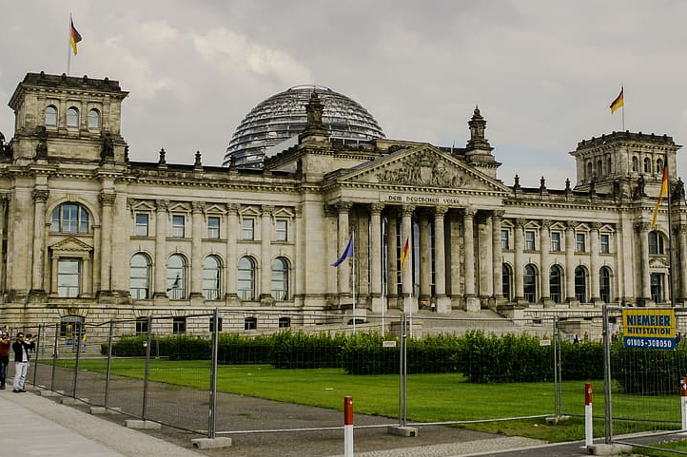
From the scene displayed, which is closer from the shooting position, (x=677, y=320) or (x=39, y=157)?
(x=677, y=320)

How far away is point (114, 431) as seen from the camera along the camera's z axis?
75.8ft

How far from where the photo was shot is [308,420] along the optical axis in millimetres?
25667

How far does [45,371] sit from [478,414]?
2598cm

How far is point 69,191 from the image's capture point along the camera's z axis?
79.8 metres

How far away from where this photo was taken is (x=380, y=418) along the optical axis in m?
25.5

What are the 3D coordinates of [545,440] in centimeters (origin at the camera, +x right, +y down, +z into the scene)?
(439, 460, 2106)

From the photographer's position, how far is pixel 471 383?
37262mm

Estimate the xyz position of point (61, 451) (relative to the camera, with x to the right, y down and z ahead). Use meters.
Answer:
(-5.70, 4.52, 19.78)

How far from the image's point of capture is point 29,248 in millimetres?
78686

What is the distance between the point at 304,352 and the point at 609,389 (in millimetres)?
11507

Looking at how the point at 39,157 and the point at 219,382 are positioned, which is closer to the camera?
the point at 219,382

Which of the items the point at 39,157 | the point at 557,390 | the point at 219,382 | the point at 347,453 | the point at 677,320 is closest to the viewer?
the point at 347,453

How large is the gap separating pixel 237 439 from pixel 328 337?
294 inches

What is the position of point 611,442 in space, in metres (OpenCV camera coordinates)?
(5.39, 4.31, 19.51)

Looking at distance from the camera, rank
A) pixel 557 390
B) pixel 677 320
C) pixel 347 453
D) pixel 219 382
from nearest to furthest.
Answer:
pixel 347 453, pixel 677 320, pixel 557 390, pixel 219 382

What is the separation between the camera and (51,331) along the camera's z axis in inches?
3071

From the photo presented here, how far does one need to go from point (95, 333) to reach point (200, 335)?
55.5 metres

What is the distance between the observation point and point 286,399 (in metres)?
31.0

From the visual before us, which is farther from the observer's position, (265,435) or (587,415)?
(265,435)

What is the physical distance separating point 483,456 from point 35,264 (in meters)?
65.0

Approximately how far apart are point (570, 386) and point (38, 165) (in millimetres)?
54732

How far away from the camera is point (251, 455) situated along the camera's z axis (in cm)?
1930
